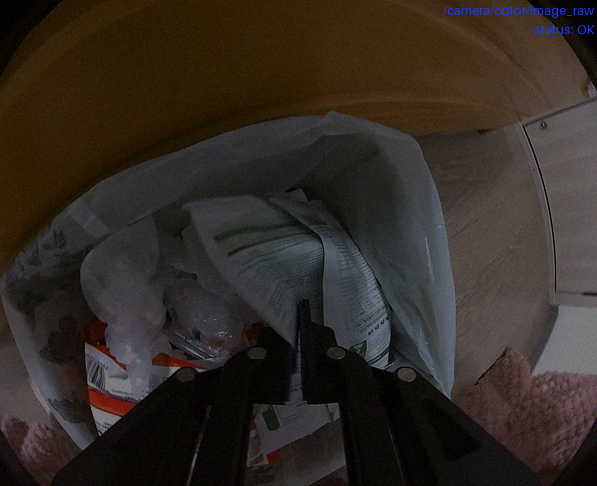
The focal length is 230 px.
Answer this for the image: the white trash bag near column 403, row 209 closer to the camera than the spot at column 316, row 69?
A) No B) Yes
A
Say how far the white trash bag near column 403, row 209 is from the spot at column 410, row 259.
25 millimetres.
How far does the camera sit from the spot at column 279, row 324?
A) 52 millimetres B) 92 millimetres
B
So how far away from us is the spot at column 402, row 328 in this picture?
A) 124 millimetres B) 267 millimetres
A
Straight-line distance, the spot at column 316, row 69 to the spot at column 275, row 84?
17 millimetres.
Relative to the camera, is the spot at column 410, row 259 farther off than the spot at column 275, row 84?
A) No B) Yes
B
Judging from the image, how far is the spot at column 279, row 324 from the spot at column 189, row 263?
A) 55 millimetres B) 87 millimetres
A
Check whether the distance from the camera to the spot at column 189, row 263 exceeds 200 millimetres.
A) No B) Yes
A
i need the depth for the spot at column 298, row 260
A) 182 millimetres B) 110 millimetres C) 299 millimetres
B
